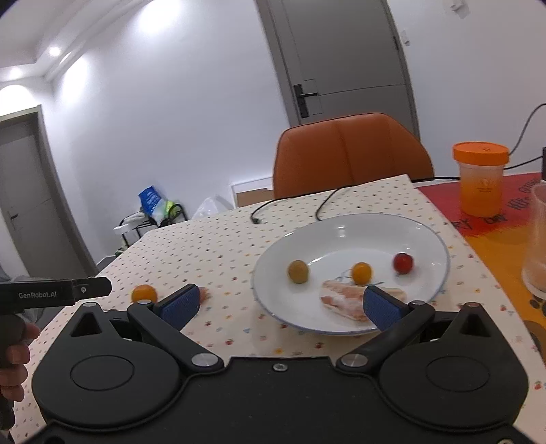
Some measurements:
Between pixel (69,159) and pixel (437,269), the lens is nearest to pixel (437,269).
Relative to the camera, pixel (241,67) sits at a depth of 1.50 m.
A straight line from pixel (375,32) to pixel (69,159) would be 3.05 m long.
Of pixel (406,319) and pixel (375,32), the camera is farther from pixel (375,32).
distance from pixel (390,194) to pixel (241,67) is roughly 1.53 m
